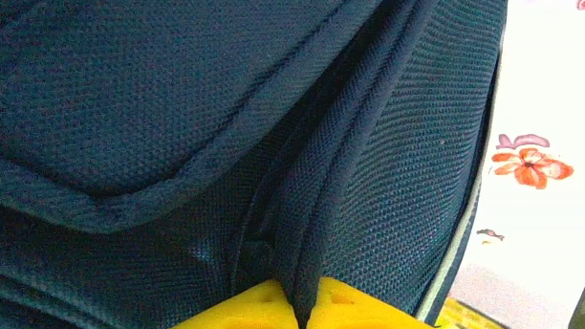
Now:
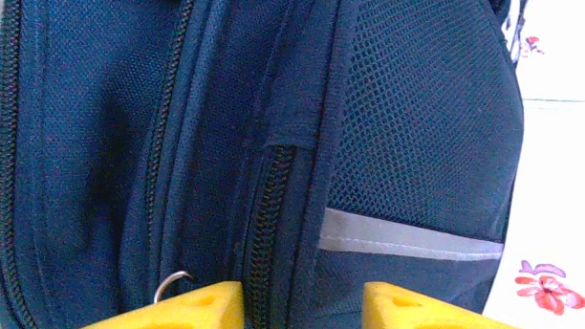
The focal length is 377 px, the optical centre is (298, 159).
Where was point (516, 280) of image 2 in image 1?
[493, 158]
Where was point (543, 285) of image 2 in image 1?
[524, 159]
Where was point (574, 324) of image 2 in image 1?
[556, 197]
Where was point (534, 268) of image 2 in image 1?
[514, 141]
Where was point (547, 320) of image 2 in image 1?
[527, 197]
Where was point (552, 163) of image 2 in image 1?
[532, 10]
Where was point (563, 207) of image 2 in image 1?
[546, 64]
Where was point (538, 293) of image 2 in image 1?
[518, 168]
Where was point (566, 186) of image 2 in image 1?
[550, 36]
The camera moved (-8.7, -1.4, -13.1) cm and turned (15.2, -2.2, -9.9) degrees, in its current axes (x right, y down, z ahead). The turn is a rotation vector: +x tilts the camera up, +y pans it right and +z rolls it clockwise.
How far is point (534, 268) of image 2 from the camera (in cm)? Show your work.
Match in image 1: (514, 141)
Lens distortion: small
With the camera's turn undone = (514, 141) rotated by (-15.2, 2.2, 9.9) degrees = (533, 284)
Parallax in y = 284 − 268 = 16 px
Pixels from centre = 284 − 159 = 125 px
Depth = (focal length × move down − pixels from centre × move ahead) / parallax = (377 × (-1.4) − 125 × (-13.1)) / 16 = (-527.8 − (-1637.5)) / 16 = 1109.7 / 16 = 69.4 cm
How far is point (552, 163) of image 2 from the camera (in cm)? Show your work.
Match in image 1: (532, 10)
Lens distortion: small
With the camera's turn undone = (532, 10) rotated by (-15.2, 2.2, 9.9) degrees = (553, 156)
Parallax in y = 156 − 163 = -7 px, too small to triangulate
Estimated depth ≈ 72.7 cm
